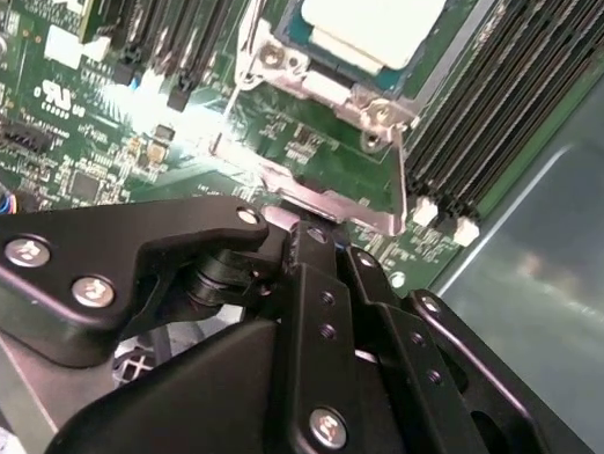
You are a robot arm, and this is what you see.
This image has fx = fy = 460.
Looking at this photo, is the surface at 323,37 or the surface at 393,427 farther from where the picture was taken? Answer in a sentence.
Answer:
Of the surface at 323,37 and the surface at 393,427, the more remote from the camera is the surface at 323,37.
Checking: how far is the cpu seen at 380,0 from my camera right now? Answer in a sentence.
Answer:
Seen from the camera, the cpu seen at 380,0 lies at a depth of 15.6 centimetres.
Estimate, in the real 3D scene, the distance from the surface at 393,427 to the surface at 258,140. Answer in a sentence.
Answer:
distance from the surface at 393,427 to the surface at 258,140 is roughly 13.2 centimetres
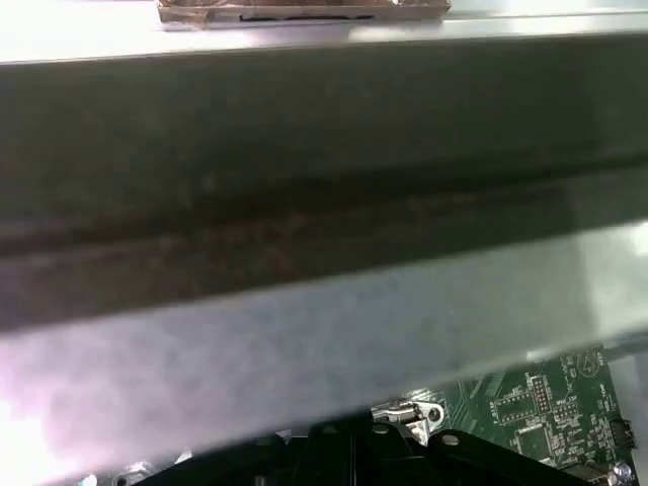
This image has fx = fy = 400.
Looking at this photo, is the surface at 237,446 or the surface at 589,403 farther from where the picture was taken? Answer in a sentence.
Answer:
Of the surface at 237,446 and the surface at 589,403, the more remote from the camera is the surface at 589,403.
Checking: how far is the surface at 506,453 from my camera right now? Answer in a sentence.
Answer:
Seen from the camera, the surface at 506,453 lies at a depth of 9.7 centimetres.
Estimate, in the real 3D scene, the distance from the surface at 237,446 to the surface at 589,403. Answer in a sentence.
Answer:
distance from the surface at 237,446 to the surface at 589,403 is roughly 18.0 centimetres
